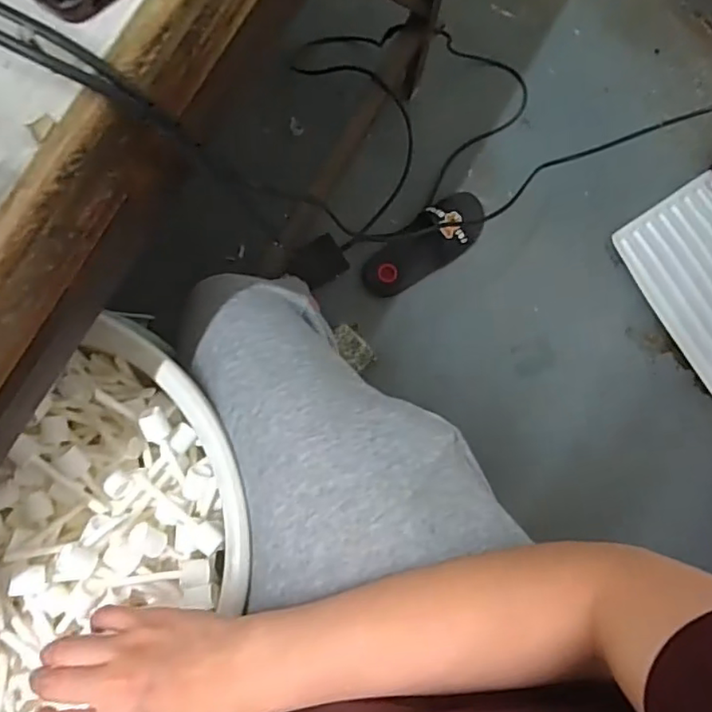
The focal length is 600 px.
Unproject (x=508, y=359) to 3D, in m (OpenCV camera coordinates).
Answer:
(0.256, 0.007, 1.003)

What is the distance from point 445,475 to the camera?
1.386 feet

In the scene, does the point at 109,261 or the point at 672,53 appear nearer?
the point at 109,261

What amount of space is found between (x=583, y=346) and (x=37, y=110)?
89.5 cm

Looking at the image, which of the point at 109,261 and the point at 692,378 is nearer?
the point at 109,261

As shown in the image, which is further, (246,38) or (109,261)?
(246,38)

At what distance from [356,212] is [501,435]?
1.428ft

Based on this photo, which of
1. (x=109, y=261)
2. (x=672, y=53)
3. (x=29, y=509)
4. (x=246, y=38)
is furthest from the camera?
(x=672, y=53)

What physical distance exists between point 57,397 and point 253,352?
0.523 ft

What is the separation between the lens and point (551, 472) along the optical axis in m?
0.977

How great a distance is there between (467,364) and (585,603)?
72.3 centimetres

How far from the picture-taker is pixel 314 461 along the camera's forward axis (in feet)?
1.327

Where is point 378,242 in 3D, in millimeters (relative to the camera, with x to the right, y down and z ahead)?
(38, -189, 1000)

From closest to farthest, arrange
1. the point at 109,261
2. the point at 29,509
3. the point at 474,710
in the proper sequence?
the point at 474,710 → the point at 109,261 → the point at 29,509

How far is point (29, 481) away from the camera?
46.4 centimetres

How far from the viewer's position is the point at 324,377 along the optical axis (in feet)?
1.469

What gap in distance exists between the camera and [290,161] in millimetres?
1085

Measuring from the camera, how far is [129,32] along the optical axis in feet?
0.952

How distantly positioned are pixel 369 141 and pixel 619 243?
471mm

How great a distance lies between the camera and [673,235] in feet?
3.436

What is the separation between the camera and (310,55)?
3.275 feet

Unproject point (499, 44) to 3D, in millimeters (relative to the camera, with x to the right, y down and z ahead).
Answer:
(266, -578, 1089)

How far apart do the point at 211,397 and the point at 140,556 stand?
0.123 metres
